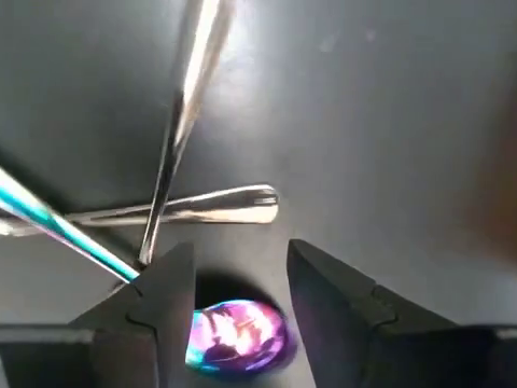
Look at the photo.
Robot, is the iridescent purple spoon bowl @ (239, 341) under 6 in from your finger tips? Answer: Yes.
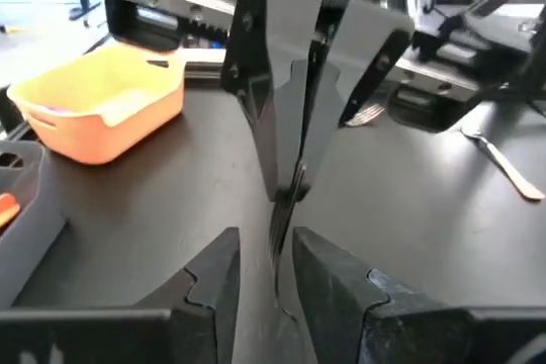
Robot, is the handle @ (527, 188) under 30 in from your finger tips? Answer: Yes.
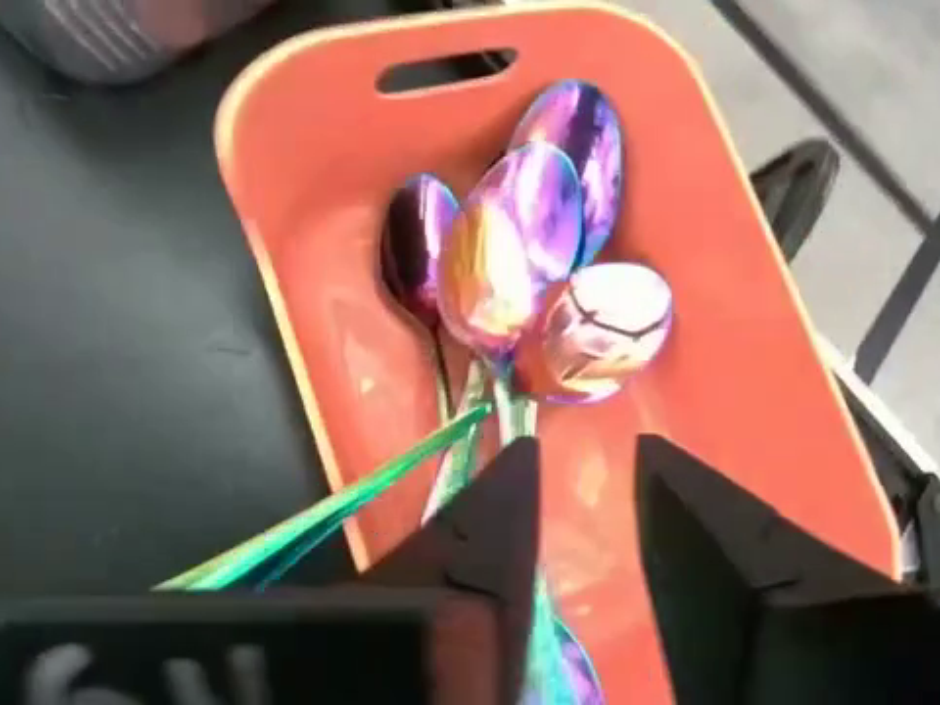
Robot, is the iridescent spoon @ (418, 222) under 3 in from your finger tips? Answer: No.
